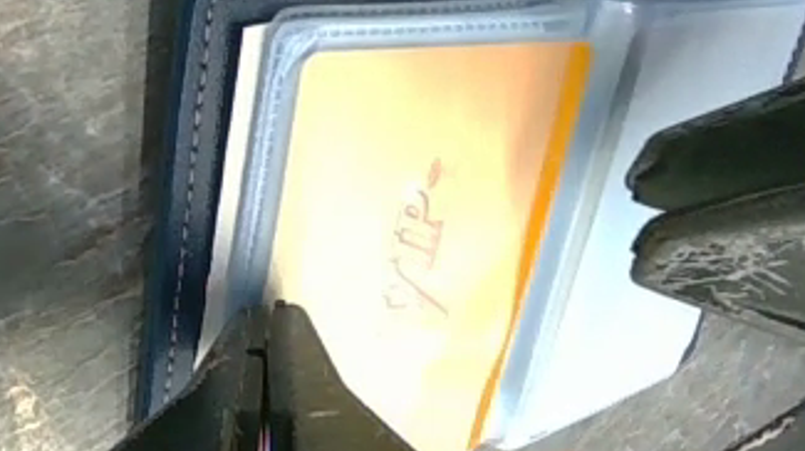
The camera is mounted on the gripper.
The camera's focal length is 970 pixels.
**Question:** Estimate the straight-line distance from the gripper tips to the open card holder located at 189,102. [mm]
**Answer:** 39 millimeters

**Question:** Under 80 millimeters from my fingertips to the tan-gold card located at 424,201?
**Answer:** yes

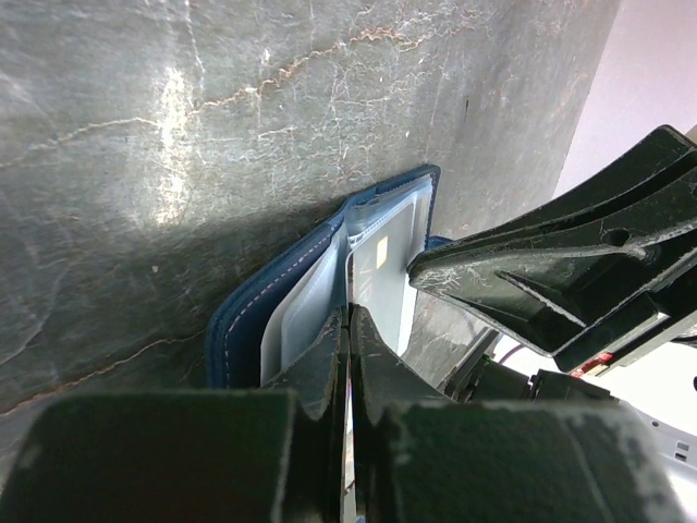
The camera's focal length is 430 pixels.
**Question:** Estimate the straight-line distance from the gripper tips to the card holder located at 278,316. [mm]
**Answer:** 42 millimeters

